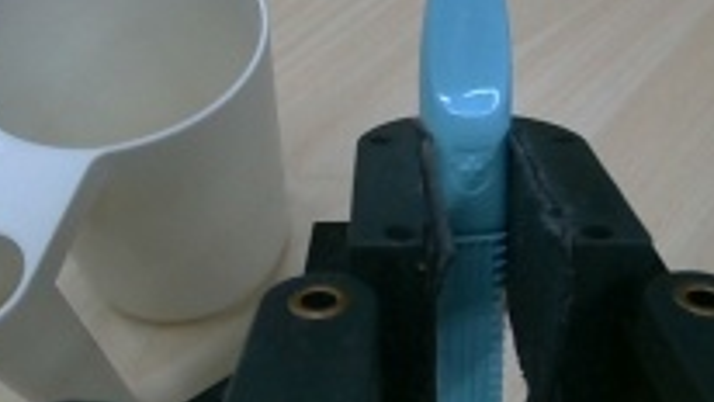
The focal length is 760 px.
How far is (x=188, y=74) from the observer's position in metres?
0.243

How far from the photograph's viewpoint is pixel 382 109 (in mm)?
295

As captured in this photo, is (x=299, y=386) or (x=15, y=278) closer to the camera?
(x=299, y=386)

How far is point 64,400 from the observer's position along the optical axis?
18.2 cm

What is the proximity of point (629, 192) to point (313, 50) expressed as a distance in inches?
5.46

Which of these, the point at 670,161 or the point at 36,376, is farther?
the point at 670,161

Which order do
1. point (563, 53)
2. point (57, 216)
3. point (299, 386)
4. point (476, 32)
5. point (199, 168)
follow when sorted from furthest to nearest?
point (563, 53), point (199, 168), point (57, 216), point (476, 32), point (299, 386)

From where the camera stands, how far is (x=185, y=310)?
0.238 meters

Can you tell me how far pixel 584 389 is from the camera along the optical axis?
7.8cm

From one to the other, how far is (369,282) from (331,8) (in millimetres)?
268

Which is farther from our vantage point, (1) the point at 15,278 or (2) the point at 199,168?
(2) the point at 199,168

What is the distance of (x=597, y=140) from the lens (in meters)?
0.286

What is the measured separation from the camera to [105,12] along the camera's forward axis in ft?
0.716

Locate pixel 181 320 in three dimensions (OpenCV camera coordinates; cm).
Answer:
(-5.4, 3.7, 24.4)

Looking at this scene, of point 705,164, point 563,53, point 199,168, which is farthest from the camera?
point 563,53

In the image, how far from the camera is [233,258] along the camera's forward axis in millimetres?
227

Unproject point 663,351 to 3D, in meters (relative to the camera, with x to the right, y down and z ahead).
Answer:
(0.027, 0.013, 0.065)

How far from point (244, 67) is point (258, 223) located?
0.155 ft

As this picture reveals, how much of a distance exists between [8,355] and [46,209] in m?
0.029

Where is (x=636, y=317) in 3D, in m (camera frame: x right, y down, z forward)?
(0.027, 0.011, 0.071)

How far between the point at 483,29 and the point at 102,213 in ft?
0.413

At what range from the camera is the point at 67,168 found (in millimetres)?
162

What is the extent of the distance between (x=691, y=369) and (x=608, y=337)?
1.5 centimetres
